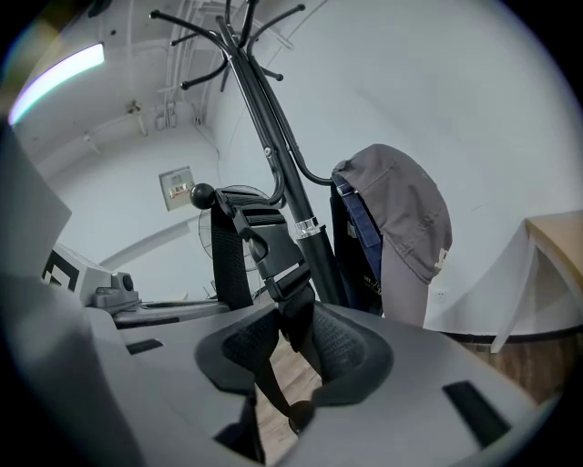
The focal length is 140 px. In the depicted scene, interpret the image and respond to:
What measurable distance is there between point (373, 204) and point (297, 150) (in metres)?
0.135

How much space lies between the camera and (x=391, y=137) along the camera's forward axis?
1.473 ft

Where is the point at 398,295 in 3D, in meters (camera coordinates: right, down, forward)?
(0.139, 0.079, 0.149)

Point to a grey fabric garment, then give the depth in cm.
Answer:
(401, 211), 14.3 cm

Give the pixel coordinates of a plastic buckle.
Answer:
[274, 265]

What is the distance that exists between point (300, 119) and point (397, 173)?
919 mm

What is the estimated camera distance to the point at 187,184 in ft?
5.692

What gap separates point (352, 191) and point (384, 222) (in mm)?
59

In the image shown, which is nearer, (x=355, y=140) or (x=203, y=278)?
(x=355, y=140)

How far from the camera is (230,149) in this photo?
1.627m

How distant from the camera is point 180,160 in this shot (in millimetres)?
1665

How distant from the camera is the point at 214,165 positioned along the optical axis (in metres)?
1.975

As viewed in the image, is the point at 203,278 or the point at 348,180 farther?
the point at 203,278

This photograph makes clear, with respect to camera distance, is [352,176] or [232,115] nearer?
[352,176]

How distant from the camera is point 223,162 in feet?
6.310

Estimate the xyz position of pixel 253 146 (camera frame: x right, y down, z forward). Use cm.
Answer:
(-41.3, -92.3, 123.8)

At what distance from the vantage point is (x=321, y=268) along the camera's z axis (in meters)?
0.203

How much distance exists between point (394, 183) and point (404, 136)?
0.553m

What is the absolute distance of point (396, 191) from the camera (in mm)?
143
